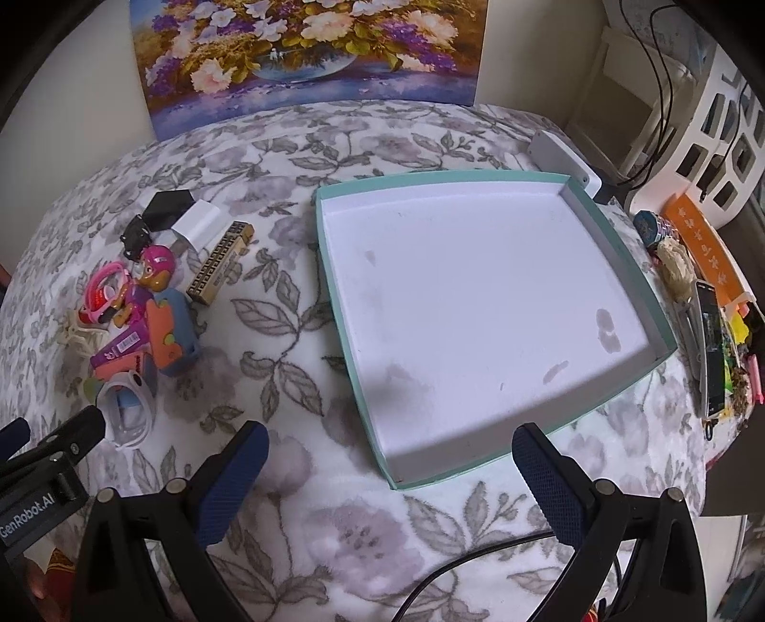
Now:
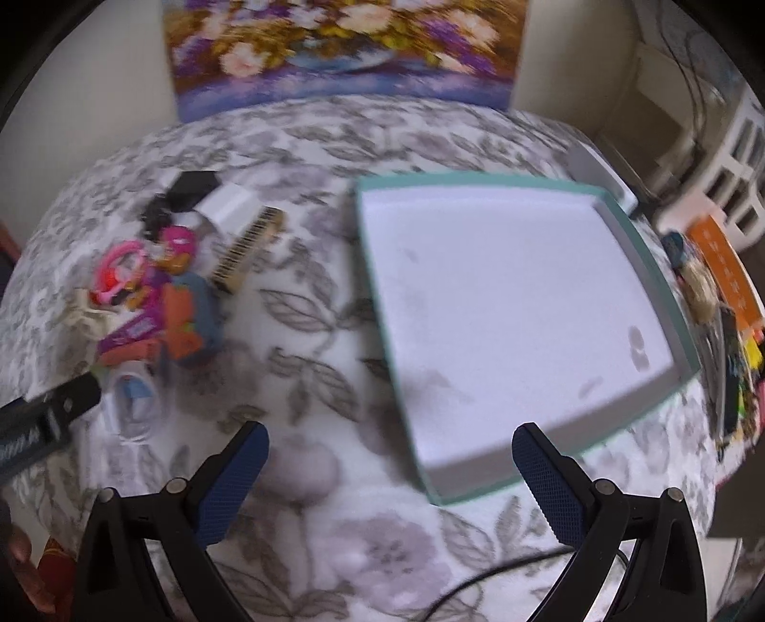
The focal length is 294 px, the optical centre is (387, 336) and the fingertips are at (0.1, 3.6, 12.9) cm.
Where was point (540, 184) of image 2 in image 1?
[501, 176]
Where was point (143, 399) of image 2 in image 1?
[133, 407]
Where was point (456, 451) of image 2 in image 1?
[418, 440]
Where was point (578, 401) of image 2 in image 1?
[543, 385]
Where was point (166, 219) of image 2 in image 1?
[146, 239]
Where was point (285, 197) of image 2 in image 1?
[254, 210]
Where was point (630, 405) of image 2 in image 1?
[601, 387]
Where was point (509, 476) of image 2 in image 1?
[471, 461]
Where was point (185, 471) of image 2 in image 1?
[176, 471]
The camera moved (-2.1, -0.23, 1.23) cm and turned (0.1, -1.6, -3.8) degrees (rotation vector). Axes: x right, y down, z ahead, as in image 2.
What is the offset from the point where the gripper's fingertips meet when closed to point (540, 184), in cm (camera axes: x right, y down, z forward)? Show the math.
Match in image 1: (501, 176)
Lens distortion: too large to triangulate
Depth by eye ≈ 24.0 cm
Right of the camera ≈ 15.5 cm
Down from the camera ≈ -15.4 cm
Offset = (right, down, depth) - fingertips = (15.5, -15.4, 24.0) - (0.1, 3.6, 12.9) = (15.4, -19.0, 11.1) cm
Is that point where the fingertips would close? no
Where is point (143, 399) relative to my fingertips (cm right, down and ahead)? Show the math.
Match in image 1: (133, 407)
Lens distortion: too large to triangulate
Depth by eye ≈ 16.1 cm
Right of the camera ≈ -18.4 cm
Down from the camera ≈ 4.7 cm
Offset = (right, down, depth) - fingertips = (-18.4, 4.7, 16.1) - (0.1, 3.6, 12.9) = (-18.5, 1.1, 3.2) cm
Is that point where the fingertips would close? no
